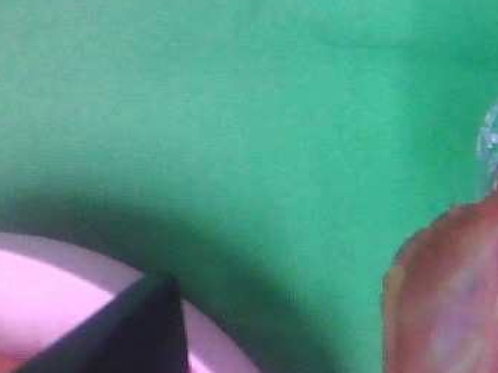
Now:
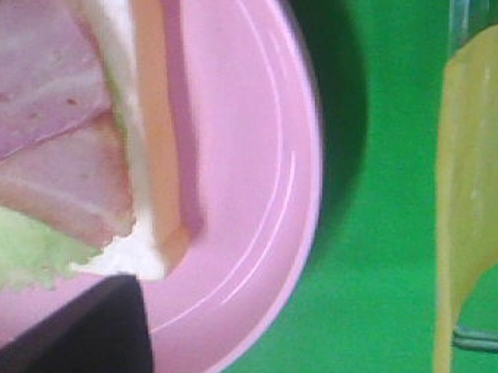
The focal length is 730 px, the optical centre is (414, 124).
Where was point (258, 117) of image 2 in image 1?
out of view
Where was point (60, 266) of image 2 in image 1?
out of view
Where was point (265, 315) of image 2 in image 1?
out of view
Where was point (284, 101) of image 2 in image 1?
out of view
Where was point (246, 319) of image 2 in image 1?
out of view
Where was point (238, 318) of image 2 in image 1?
out of view
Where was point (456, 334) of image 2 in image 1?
out of view
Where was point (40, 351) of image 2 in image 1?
on the gripper
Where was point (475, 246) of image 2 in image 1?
out of view
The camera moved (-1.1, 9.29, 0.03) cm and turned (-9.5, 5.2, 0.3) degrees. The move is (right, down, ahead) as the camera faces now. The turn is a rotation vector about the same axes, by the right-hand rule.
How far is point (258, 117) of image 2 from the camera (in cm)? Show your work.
Match in image 1: out of view, so can't triangulate
Estimated depth ≈ 24.8 cm
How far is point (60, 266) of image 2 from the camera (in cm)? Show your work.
Match in image 1: out of view, so can't triangulate
Estimated depth ≈ 24.3 cm
